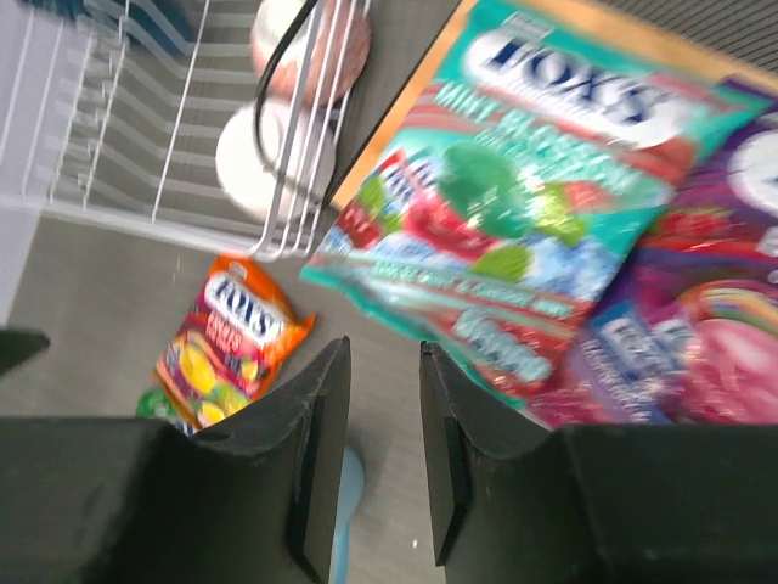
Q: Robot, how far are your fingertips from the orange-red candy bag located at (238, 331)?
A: The distance from the fingertips to the orange-red candy bag located at (238, 331) is 31.3 centimetres.
